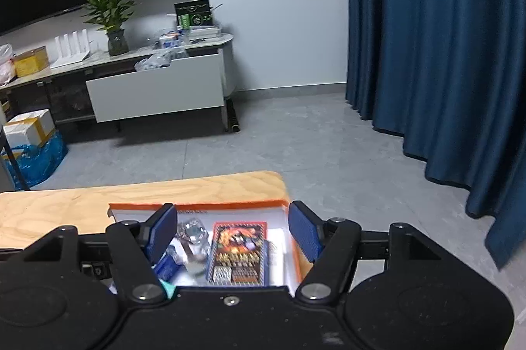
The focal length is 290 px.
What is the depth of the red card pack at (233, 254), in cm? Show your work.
Physical size ~ 5.5 cm
Endpoints: (210, 254), (267, 254)
Size in the image = 267 - 210 = 57 px
Depth = focal length * physical size / size in the image = 290 * 5.5 / 57 = 28.0 cm
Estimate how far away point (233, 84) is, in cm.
140.5
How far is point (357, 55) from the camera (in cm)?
138.4
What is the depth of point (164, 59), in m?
1.177
